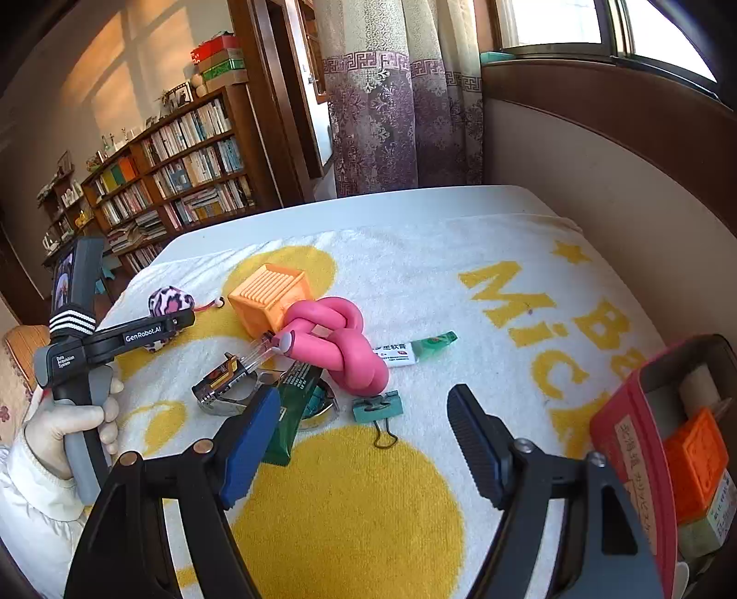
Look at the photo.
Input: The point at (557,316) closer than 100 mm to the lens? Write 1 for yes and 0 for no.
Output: 0
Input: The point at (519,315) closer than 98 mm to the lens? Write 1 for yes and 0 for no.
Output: 0
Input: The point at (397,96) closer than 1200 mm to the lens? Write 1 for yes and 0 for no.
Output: 1
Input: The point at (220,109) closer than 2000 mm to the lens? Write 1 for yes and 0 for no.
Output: 1
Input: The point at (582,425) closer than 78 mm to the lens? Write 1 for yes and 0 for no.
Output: 0
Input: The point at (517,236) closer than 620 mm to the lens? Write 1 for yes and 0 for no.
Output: 1
